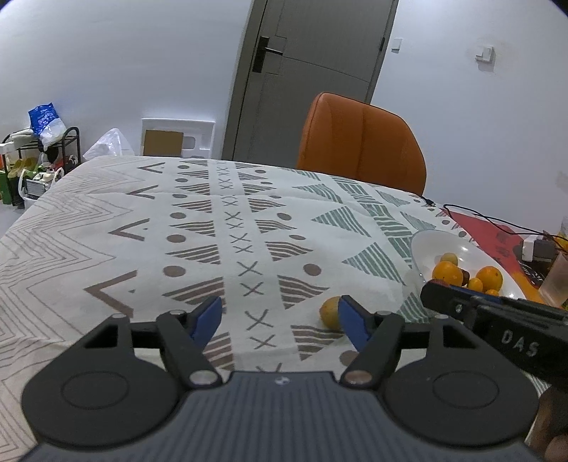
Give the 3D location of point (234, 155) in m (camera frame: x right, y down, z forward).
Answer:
(-0.297, -0.518, 1.603)

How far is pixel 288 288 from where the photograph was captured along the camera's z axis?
0.726 feet

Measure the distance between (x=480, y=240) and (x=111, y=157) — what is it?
75.2cm

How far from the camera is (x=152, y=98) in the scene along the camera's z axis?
1.270m

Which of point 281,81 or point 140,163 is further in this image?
point 281,81

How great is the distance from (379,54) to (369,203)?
1.564 meters

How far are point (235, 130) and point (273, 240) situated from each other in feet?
4.690

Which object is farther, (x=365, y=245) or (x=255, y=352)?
(x=365, y=245)

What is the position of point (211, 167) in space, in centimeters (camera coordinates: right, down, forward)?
(-11.2, -11.0, 39.9)

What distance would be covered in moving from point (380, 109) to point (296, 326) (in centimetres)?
80.8

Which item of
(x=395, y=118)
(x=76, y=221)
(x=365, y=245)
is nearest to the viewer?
(x=76, y=221)

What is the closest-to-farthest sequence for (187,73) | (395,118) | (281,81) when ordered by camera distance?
(395,118), (187,73), (281,81)

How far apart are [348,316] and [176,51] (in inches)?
63.70

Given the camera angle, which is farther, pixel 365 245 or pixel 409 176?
pixel 409 176

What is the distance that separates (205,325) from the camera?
0.364 feet

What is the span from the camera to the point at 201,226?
267 millimetres

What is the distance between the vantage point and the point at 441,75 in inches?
36.82

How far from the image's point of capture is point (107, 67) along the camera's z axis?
3.483 ft

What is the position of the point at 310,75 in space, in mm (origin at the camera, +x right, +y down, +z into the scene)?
(177, -986, 1386)

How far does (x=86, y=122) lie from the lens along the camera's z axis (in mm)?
1208

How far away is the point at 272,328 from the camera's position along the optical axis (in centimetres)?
18.9

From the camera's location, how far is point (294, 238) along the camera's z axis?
0.279 meters

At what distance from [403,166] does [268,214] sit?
64.9 cm
